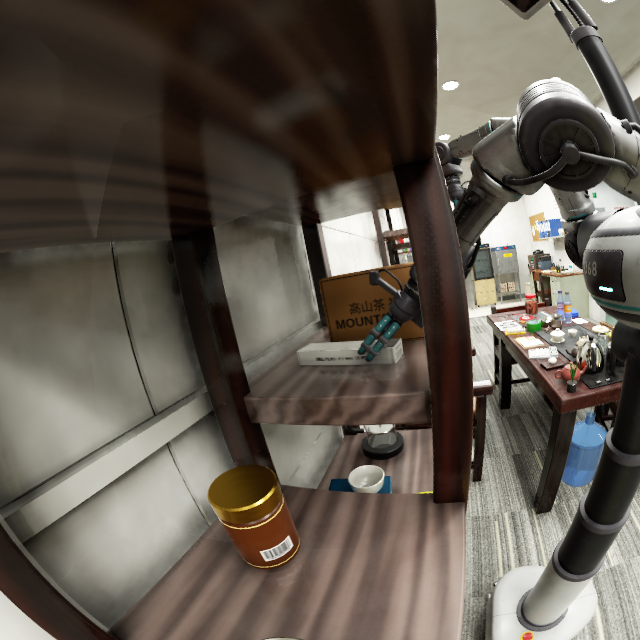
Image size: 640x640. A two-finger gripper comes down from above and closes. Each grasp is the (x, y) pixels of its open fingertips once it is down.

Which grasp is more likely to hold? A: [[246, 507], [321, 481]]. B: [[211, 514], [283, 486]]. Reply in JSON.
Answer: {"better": "B", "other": "finger_hits_object"}

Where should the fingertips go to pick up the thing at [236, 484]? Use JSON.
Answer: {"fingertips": [[212, 519], [287, 491]]}

